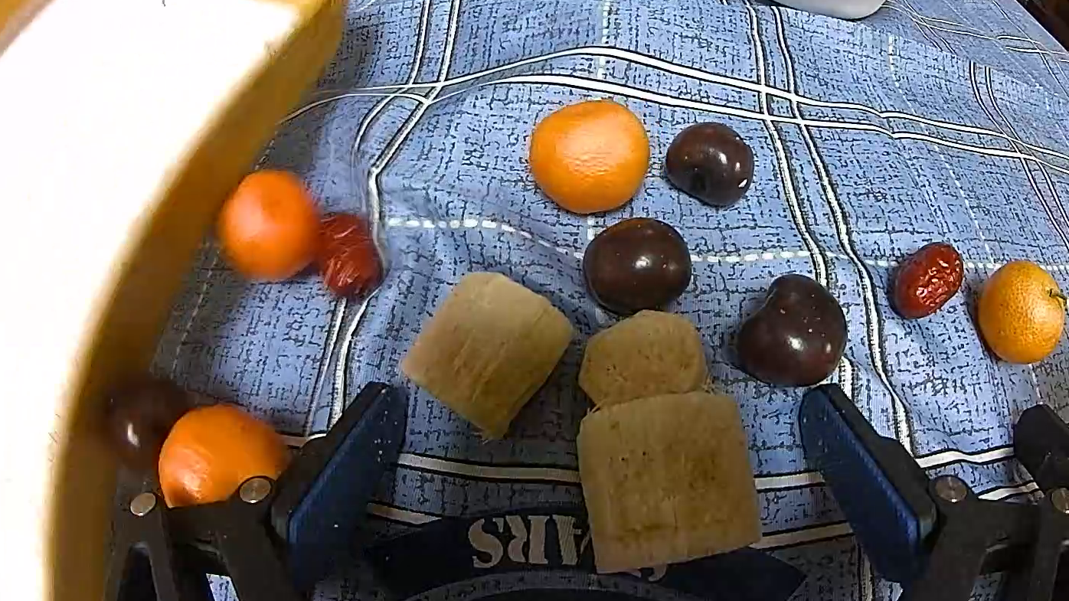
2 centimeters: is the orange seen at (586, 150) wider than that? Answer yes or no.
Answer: Yes
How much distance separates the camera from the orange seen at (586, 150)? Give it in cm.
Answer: 12.7
